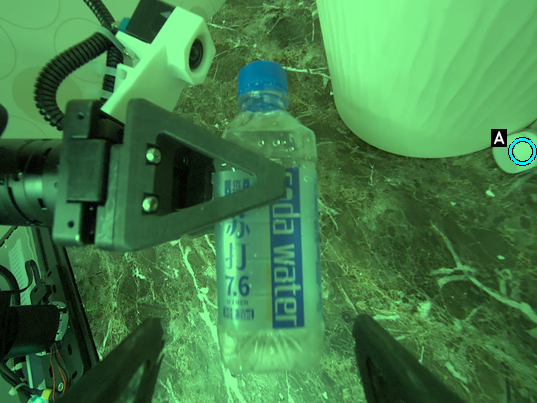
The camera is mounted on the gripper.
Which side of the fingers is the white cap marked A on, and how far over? 0.230 m to the right, roughly.
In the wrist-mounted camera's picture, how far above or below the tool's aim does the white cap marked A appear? Nudge it 0.035 m up.
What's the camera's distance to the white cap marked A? Around 0.194 m.
